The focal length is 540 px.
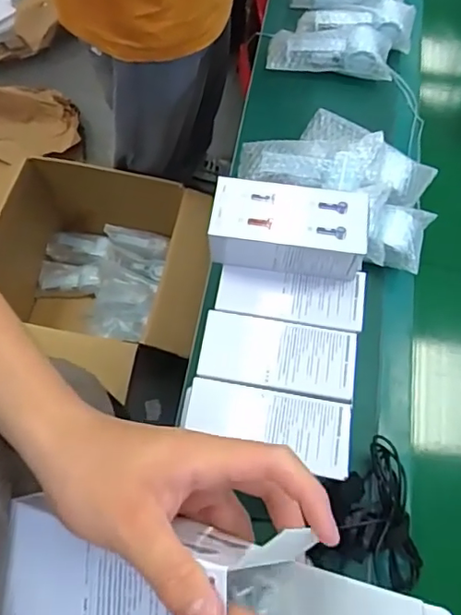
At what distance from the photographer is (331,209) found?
56.1cm

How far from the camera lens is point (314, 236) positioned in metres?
0.55

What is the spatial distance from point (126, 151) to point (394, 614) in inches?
45.35

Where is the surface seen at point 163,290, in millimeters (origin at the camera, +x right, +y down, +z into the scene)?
(-146, -41, 1205)

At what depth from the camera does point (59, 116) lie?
1786mm

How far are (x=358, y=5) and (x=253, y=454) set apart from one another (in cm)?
90.8

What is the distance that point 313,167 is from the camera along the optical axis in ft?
2.48

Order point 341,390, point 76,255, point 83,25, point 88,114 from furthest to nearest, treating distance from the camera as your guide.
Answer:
point 88,114 → point 76,255 → point 83,25 → point 341,390

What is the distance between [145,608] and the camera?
0.956 ft

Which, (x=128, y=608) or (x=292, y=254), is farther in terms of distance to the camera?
(x=292, y=254)

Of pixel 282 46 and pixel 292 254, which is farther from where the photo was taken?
pixel 282 46

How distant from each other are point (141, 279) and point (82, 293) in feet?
0.54

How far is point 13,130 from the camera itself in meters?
1.79

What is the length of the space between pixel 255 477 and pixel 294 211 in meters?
0.33

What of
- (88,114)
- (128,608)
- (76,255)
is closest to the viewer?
(128,608)

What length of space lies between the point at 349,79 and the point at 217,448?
31.14 inches

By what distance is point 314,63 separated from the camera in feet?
2.91

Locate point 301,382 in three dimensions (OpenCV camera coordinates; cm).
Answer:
(7.5, 7.6, 57.3)

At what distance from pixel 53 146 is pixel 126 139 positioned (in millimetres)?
656

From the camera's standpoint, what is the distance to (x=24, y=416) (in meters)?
0.31

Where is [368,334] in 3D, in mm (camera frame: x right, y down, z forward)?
(187, 35, 731)

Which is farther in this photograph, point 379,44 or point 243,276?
point 379,44

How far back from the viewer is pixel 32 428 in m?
0.30
